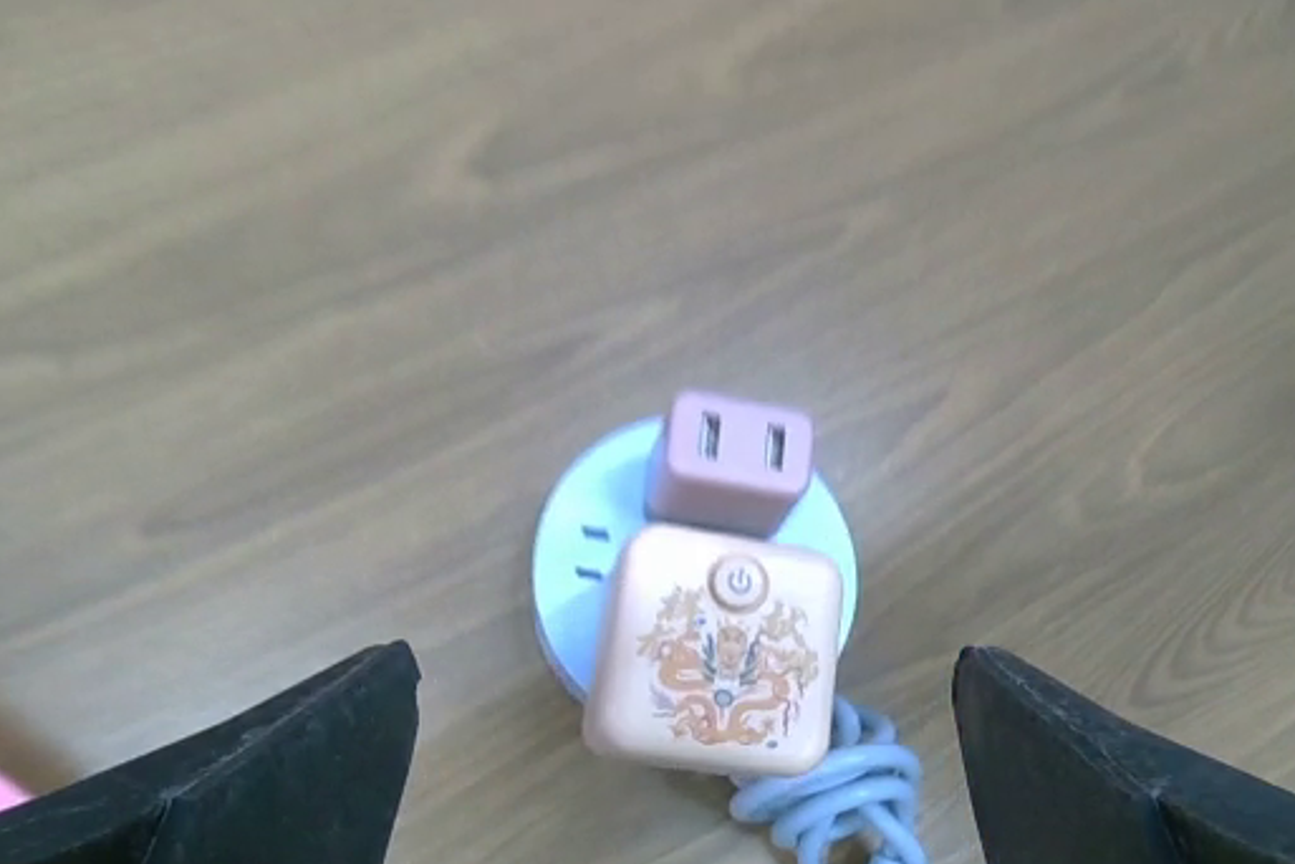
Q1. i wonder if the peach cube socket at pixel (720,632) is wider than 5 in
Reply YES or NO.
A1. NO

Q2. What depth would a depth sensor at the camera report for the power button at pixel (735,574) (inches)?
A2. 9.6

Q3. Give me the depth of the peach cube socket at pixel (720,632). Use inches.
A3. 9.5

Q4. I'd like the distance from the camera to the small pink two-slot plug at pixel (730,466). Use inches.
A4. 10.4

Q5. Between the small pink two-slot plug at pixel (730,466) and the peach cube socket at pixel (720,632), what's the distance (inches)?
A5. 1.9

